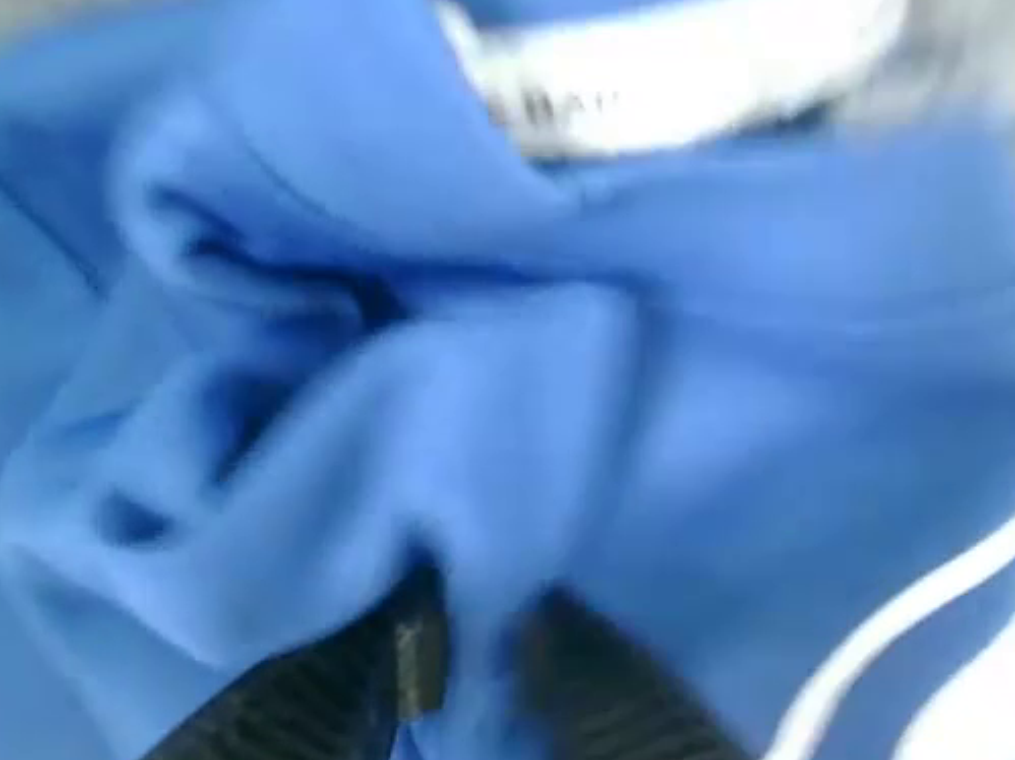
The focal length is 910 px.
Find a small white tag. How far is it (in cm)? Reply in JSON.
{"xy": [672, 74], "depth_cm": 10.6}
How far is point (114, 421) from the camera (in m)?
0.119
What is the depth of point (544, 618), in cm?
12.2
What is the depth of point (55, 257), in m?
0.116
